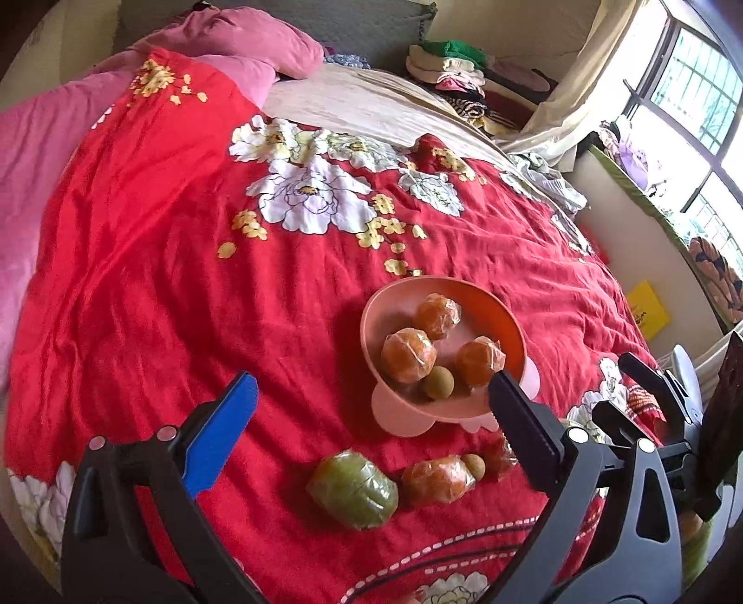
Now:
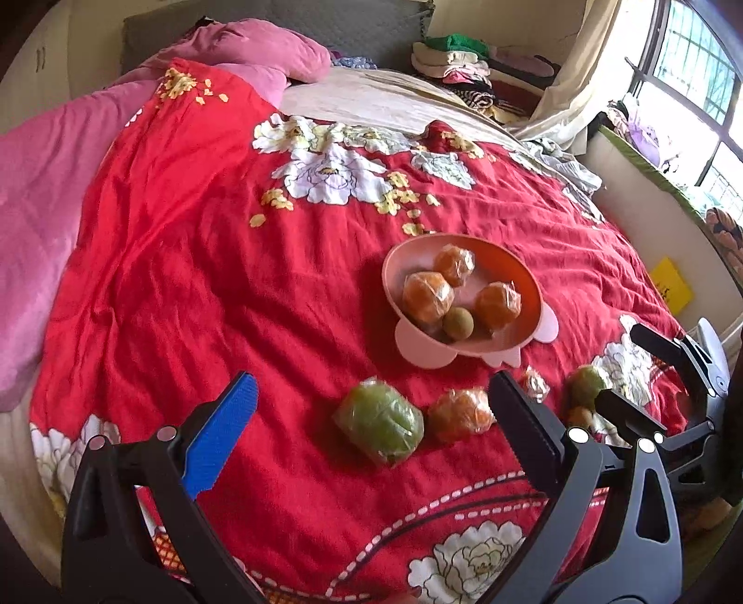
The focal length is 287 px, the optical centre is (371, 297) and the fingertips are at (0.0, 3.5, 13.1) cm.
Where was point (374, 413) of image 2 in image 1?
[349, 490]
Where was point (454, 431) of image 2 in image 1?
[428, 501]
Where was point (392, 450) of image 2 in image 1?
[366, 524]
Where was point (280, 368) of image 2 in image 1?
[250, 431]
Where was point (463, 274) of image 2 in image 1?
[447, 329]
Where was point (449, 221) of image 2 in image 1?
[435, 257]
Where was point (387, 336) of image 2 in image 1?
[364, 400]
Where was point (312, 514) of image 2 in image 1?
[288, 572]
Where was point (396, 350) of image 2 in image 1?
[372, 417]
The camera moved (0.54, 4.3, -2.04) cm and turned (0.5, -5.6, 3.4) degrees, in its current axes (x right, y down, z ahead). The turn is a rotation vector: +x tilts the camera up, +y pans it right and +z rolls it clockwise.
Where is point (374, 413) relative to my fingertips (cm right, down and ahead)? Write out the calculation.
Match in image 1: (349, 490)
Lens distortion: too large to triangulate
Depth ≈ 15.2 cm
Right of the camera ≈ 0.2 cm
Down from the camera ≈ 6.5 cm
Offset = (right, down, depth) − fingertips = (0.2, 6.5, 15.2) − (0.0, 3.5, 13.1) = (0.2, 3.0, 2.1) cm
Between the fingers? no
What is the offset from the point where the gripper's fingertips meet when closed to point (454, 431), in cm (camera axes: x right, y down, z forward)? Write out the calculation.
Match in image 1: (428, 501)
Lens distortion: too large to triangulate
Depth ≈ 15.6 cm
Right of the camera ≈ 5.1 cm
Down from the camera ≈ 8.2 cm
Offset = (right, down, depth) − fingertips = (5.1, 8.2, 15.6) − (0.0, 3.5, 13.1) = (5.1, 4.7, 2.5) cm
Between the fingers? no
